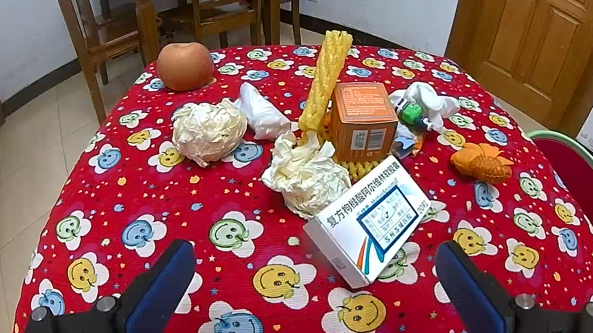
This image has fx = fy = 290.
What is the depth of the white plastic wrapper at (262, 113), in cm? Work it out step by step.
Physical span ≈ 3.0 cm
Opposite edges: (250, 126), (272, 103)
Span in the image = √((272 − 250)² + (126 − 103)²) = 32 px
Depth = focal length × physical span / span in the image = 290 × 3.0 / 32 = 27.2 cm
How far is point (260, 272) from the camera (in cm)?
17.1
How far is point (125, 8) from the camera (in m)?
1.499
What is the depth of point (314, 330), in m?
0.145
